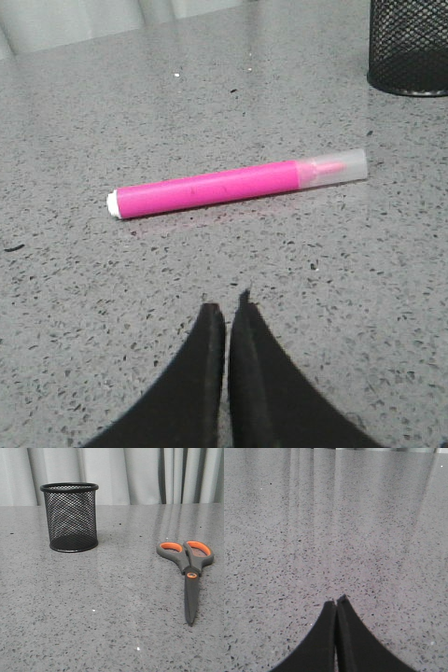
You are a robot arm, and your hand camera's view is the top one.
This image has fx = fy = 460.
Along where the gripper points, the separation between its tips and the pink pen seen at (228, 187) is 12.0cm.
The side-to-side move that centers the gripper on the pink pen seen at (228, 187) is 0.2cm right.
